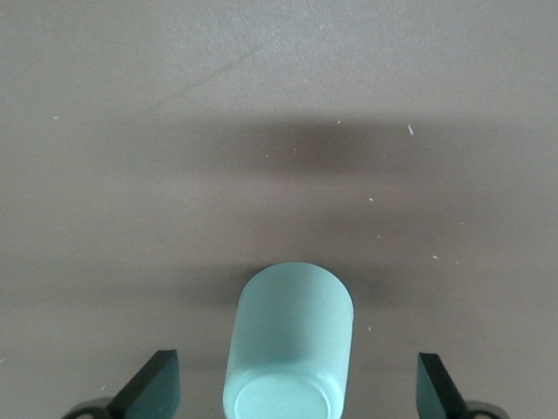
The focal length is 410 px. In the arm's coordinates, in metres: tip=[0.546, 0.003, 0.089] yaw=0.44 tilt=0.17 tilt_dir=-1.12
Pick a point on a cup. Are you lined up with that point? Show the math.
Cup: pixel (290, 366)
Where the gripper would land: (307, 298)
Offset right in the picture ≈ -0.006 m
Offset up in the picture ≈ -0.008 m
Picture right, in the arm's axes = (cos(yaw), sin(yaw)) = (cos(0.44), sin(0.44)) = (0.905, 0.426)
Picture up, in the arm's axes = (-sin(yaw), cos(yaw)) = (-0.426, 0.905)
Move = offset right · picture right + offset up · picture up = -0.006 · (0.905, 0.426) + (-0.008) · (-0.426, 0.905) = (-0.002, -0.010) m
Target = tip + move = (0.546, 0.003) + (-0.002, -0.010) = (0.544, -0.007) m
Distance to move = √((-0.002)² + (-0.010)²) = 0.010 m
Lined up (within 0.02 m)? 0.010 < 0.02, so yes
